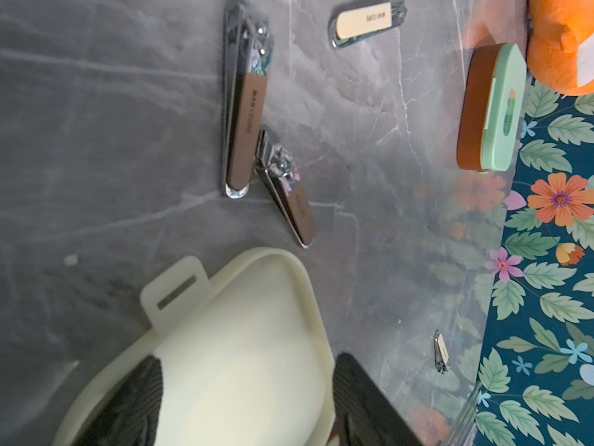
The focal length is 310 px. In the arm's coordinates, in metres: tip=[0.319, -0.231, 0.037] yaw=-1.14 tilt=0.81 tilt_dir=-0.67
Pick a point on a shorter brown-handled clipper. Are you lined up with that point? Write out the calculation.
Shorter brown-handled clipper: pixel (287, 193)
Spot straight below the gripper: (204, 334)
Error right in the picture ~ 0.033 m
Error up in the picture ~ 0.045 m
Picture right, in the arm's axes = (cos(yaw), sin(yaw)) = (cos(-1.14), sin(-1.14)) = (0.418, -0.909)
Picture up, in the arm's axes = (-sin(yaw), cos(yaw)) = (0.909, 0.418)
Move = error right * picture right + error up * picture up = 0.033 * (0.418, -0.909) + 0.045 * (0.909, 0.418) = (0.055, -0.011) m
New position = tip + move = (0.319, -0.231) + (0.055, -0.011) = (0.374, -0.242) m
Distance to move = sqrt(0.055**2 + (-0.011)**2) = 0.056 m
Lined up (within 0.02 m)? 0.056 >= 0.02, so no
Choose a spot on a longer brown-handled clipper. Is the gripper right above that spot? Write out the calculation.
Longer brown-handled clipper: pixel (244, 104)
Spot straight below the gripper: (204, 334)
Error right in the picture ~ 0.010 m
Error up in the picture ~ 0.076 m
Picture right, in the arm's axes = (cos(yaw), sin(yaw)) = (cos(-1.14), sin(-1.14)) = (0.418, -0.909)
Picture up, in the arm's axes = (-sin(yaw), cos(yaw)) = (0.909, 0.418)
Move = error right * picture right + error up * picture up = 0.010 * (0.418, -0.909) + 0.076 * (0.909, 0.418) = (0.073, 0.023) m
New position = tip + move = (0.319, -0.231) + (0.073, 0.023) = (0.392, -0.208) m
Distance to move = sqrt(0.073**2 + 0.023**2) = 0.077 m
Lined up (within 0.02 m)? 0.077 >= 0.02, so no
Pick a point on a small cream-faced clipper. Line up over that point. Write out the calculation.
Small cream-faced clipper: pixel (366, 22)
Spot straight below the gripper: (204, 334)
Error right in the picture ~ 0.089 m
Error up in the picture ~ 0.119 m
Picture right, in the arm's axes = (cos(yaw), sin(yaw)) = (cos(-1.14), sin(-1.14)) = (0.418, -0.909)
Picture up, in the arm's axes = (-sin(yaw), cos(yaw)) = (0.909, 0.418)
Move = error right * picture right + error up * picture up = 0.089 * (0.418, -0.909) + 0.119 * (0.909, 0.418) = (0.145, -0.031) m
New position = tip + move = (0.319, -0.231) + (0.145, -0.031) = (0.464, -0.262) m
Distance to move = sqrt(0.145**2 + (-0.031)**2) = 0.148 m
Already lined up (within 0.02 m)? 0.148 >= 0.02, so no
